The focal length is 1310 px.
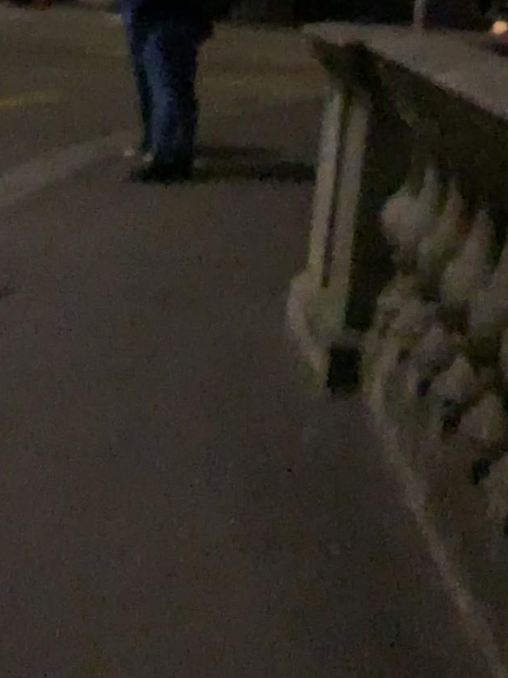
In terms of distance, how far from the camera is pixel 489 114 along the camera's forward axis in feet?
8.13

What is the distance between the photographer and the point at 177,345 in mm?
4321

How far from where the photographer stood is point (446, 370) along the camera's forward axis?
3135 mm

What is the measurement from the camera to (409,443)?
3327mm

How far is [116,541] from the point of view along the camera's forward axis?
2.94 m

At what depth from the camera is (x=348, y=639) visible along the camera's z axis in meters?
2.64

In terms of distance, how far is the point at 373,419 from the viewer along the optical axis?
146 inches

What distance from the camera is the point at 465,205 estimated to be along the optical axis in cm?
308
